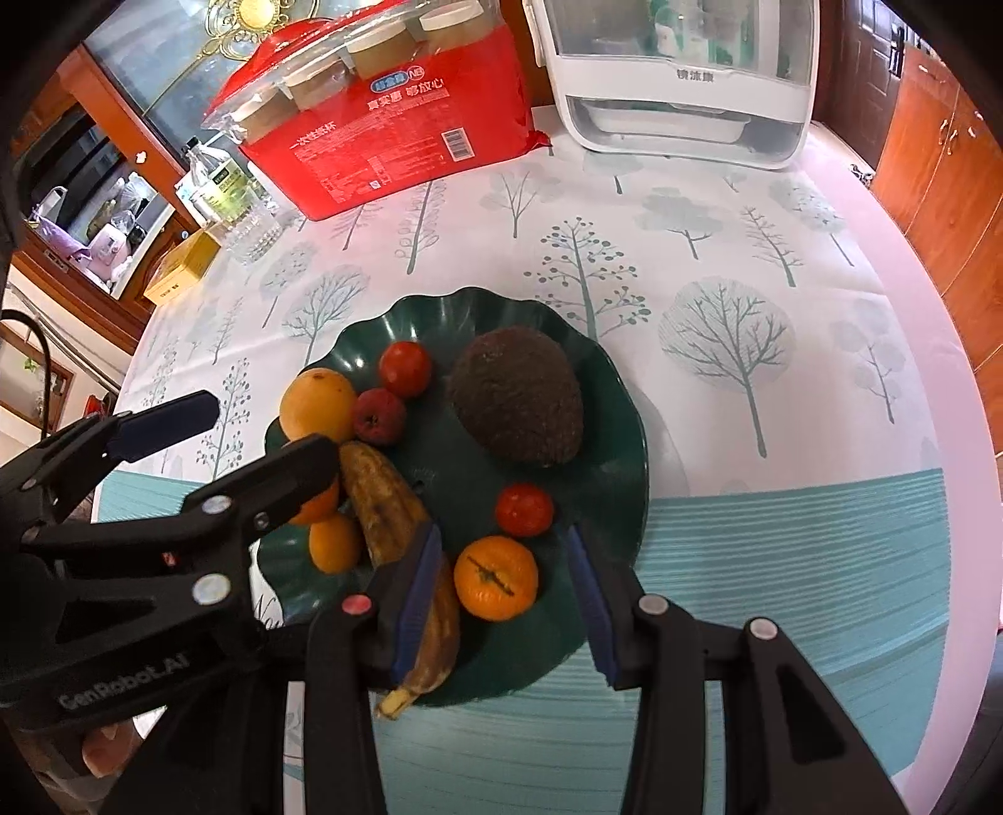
### If the photo is trimmed a little at a time from the top, which of the mandarin at (496, 577) or the red lychee gets cut off first?
A: the red lychee B: the mandarin
A

### If a gripper can open just wide enough to grasp the brown avocado, can it open wide enough to grasp the red lychee?
A: yes B: no
A

